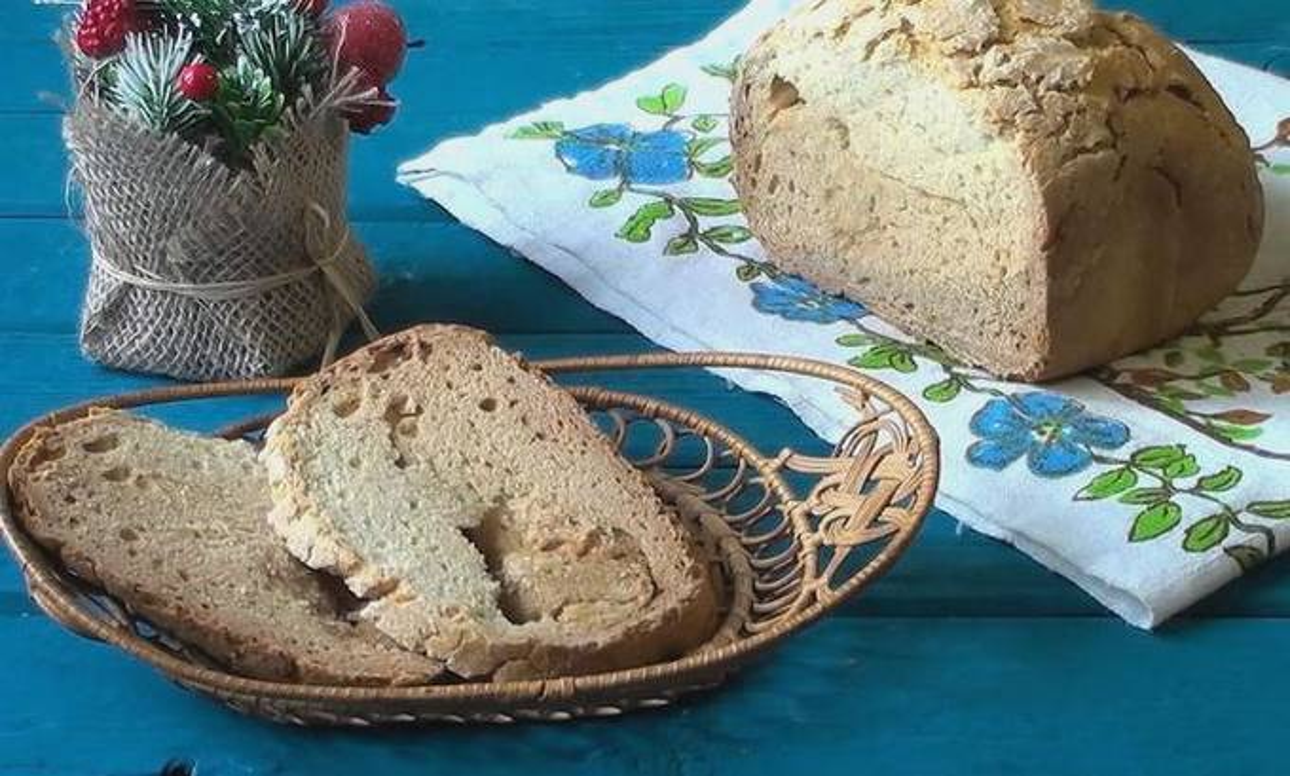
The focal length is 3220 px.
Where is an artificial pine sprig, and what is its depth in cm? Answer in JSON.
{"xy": [154, 82], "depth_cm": 105.9}
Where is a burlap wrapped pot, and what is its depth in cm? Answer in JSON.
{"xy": [213, 249], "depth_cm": 108.8}
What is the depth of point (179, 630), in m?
0.930
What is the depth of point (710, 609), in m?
0.953
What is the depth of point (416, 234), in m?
1.220
